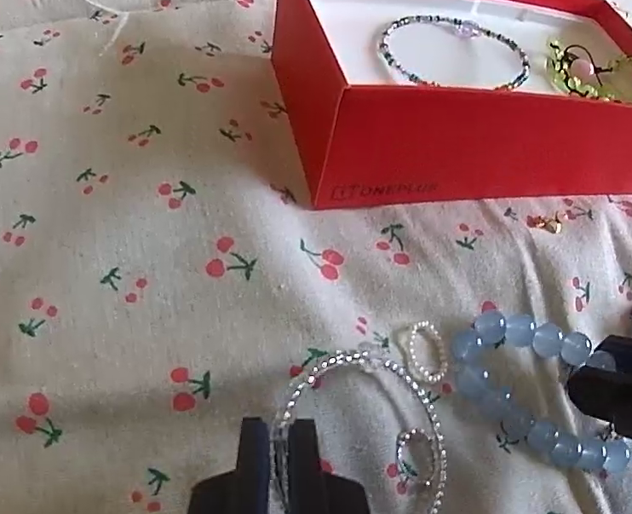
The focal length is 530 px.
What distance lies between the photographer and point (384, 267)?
181 millimetres

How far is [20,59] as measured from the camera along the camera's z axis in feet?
0.671

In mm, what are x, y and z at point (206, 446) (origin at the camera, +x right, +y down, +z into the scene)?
(-31, 53, 139)

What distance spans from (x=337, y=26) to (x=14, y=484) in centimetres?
19.6

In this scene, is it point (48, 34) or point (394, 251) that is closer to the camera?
point (394, 251)

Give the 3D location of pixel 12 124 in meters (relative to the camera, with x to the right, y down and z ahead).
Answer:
(-0.123, -0.057, 0.185)

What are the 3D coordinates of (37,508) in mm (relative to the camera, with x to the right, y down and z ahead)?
(-79, 70, 121)

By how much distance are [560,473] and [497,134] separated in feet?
0.386

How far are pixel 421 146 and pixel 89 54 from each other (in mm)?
151

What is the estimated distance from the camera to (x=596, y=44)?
0.742 ft

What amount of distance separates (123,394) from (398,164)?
115 millimetres

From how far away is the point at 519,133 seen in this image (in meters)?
0.173

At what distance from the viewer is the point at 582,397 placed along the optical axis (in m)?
0.158

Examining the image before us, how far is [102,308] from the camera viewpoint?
0.153 meters

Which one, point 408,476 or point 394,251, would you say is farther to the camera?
point 394,251

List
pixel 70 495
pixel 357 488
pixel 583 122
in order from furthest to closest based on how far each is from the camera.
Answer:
pixel 583 122, pixel 70 495, pixel 357 488

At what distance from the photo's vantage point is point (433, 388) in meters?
0.163

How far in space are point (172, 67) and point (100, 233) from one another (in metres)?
0.083

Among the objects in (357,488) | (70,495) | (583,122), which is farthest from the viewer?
(583,122)

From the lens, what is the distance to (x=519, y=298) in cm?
18.4

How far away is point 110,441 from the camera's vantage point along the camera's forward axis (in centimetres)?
13.4

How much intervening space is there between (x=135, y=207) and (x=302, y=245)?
0.192 ft

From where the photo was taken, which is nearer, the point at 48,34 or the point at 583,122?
the point at 583,122
